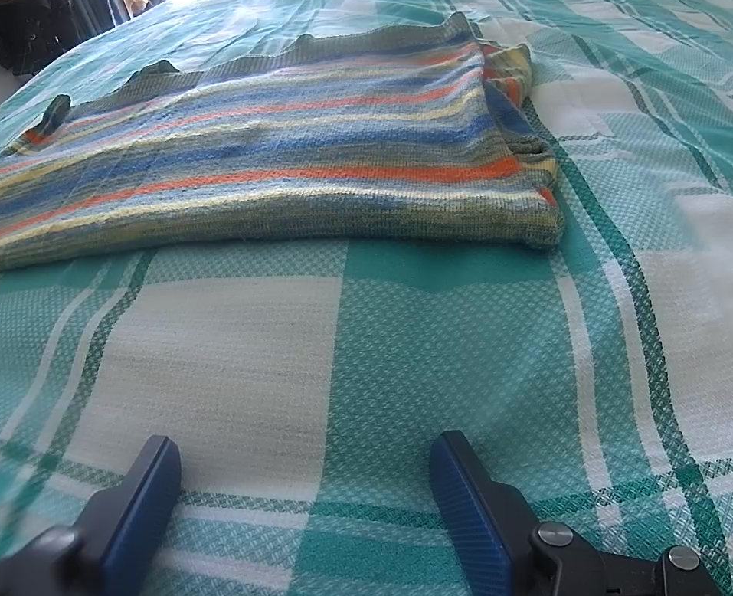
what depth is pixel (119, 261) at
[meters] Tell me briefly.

Pixel (119, 261) sits 0.17 meters from the camera.

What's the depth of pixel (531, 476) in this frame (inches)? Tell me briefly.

The camera is separated from pixel (531, 476) by 4 inches.

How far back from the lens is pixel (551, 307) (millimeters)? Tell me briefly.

The range from the camera to pixel (551, 307) is 133 millimeters.

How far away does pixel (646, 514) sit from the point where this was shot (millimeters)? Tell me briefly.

In camera coordinates, pixel (646, 514) has a depth of 84 millimeters.

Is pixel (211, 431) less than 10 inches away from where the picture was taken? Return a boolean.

True

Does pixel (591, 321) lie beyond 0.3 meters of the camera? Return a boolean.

False

